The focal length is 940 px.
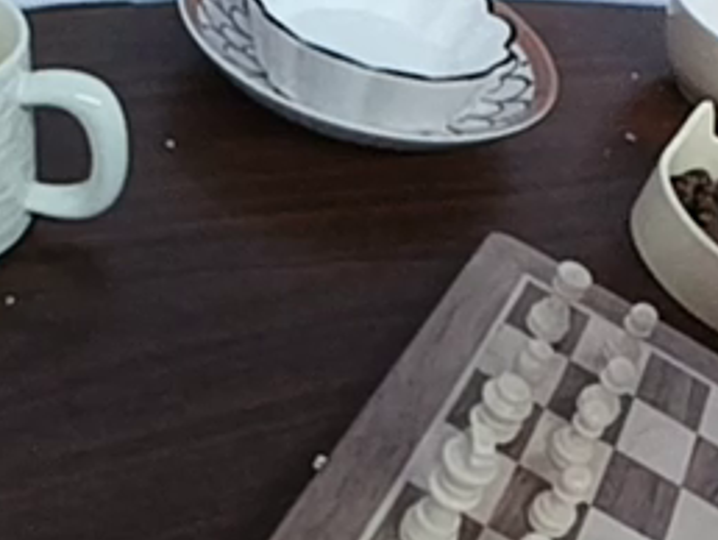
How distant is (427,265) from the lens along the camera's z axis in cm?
41.7

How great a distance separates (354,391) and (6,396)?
0.129 m

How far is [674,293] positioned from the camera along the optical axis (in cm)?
44.9

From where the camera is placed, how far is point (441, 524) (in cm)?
27.9

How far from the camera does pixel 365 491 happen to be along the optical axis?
0.293 meters

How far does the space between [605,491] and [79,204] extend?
227 millimetres

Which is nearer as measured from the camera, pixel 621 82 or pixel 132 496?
pixel 132 496

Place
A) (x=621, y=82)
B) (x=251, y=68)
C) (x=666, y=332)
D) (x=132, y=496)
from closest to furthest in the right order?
(x=132, y=496)
(x=666, y=332)
(x=251, y=68)
(x=621, y=82)

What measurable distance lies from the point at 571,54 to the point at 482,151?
0.166m

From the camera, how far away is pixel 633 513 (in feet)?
1.028

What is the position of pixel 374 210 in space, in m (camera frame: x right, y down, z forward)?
(0.007, -0.028, 0.435)

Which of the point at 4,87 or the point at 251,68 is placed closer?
the point at 4,87

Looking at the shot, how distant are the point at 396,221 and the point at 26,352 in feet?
0.596

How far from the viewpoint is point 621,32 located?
0.672 meters

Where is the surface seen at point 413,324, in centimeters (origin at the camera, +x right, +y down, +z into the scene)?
(2.2, 2.2, 38.8)

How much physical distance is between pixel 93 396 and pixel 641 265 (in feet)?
0.920

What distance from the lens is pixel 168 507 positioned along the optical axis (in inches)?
11.71

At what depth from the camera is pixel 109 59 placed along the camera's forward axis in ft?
1.557

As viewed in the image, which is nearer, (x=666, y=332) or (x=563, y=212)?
(x=666, y=332)

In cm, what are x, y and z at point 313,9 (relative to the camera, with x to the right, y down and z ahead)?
(-2.5, -14.5, 50.9)

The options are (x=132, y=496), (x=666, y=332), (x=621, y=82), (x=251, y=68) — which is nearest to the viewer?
(x=132, y=496)

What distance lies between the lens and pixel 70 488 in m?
0.292

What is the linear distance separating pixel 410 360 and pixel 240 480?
0.248 ft
